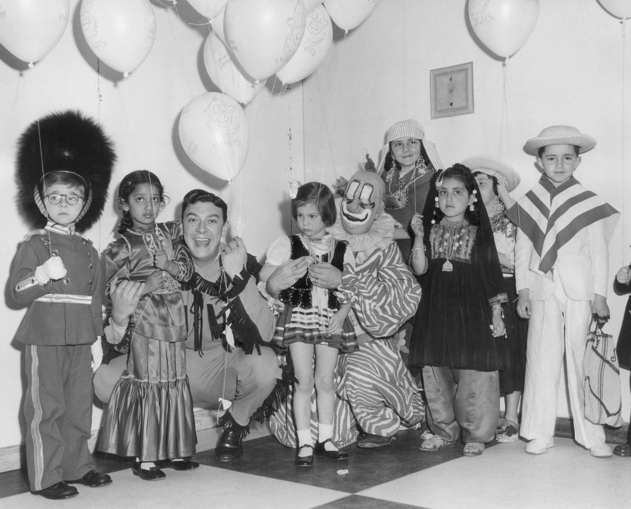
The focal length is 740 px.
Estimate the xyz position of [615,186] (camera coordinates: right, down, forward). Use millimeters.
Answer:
(1517, -345, 3734)

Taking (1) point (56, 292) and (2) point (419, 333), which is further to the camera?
(2) point (419, 333)

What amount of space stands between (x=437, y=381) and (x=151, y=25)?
7.01 feet

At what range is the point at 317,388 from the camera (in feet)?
11.1

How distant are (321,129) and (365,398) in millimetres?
2073

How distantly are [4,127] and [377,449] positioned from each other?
2.32 meters

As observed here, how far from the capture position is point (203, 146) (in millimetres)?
3412

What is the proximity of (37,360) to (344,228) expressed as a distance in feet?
4.96

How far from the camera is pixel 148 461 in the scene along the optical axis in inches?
120

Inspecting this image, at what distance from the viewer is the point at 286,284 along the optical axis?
3328 millimetres

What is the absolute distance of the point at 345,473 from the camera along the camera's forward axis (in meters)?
3.12

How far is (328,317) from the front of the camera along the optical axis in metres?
3.39

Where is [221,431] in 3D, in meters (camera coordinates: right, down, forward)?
(-0.47, 0.89, 3.69)

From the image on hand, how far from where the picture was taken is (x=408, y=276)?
11.5 feet

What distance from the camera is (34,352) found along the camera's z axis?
2852 millimetres

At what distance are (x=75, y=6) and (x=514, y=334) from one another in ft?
9.04

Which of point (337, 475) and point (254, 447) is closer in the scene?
point (337, 475)

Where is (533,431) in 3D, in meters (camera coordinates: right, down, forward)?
(1.02, 0.83, 3.46)

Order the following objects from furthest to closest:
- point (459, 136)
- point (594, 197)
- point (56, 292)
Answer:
point (459, 136) > point (594, 197) > point (56, 292)

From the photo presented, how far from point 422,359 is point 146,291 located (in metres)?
1.37

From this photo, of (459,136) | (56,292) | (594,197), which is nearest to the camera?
(56,292)

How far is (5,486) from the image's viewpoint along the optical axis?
3.07 metres
